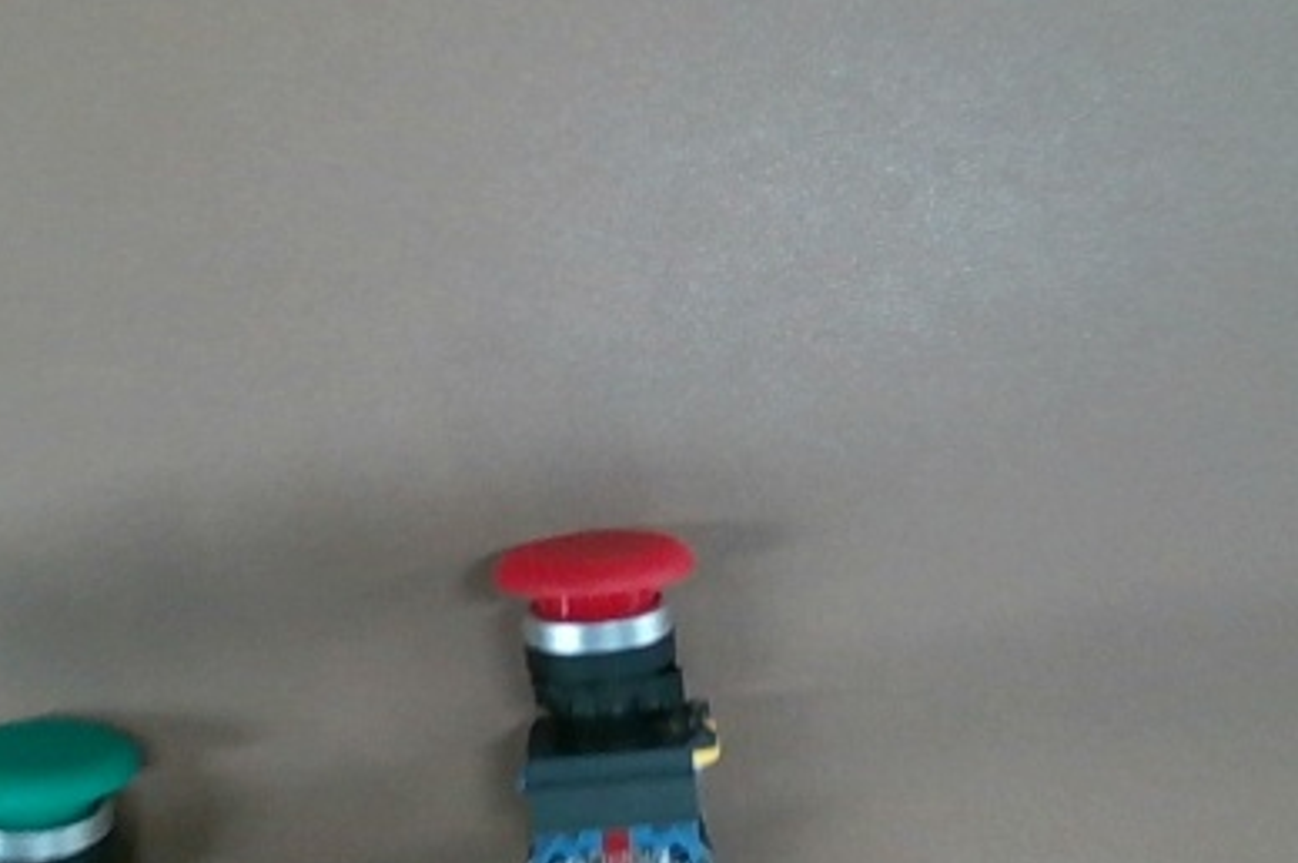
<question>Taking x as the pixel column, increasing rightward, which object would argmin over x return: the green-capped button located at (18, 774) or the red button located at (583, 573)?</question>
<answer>the green-capped button</answer>
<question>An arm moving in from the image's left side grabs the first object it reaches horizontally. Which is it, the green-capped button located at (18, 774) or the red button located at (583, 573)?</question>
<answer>the green-capped button</answer>
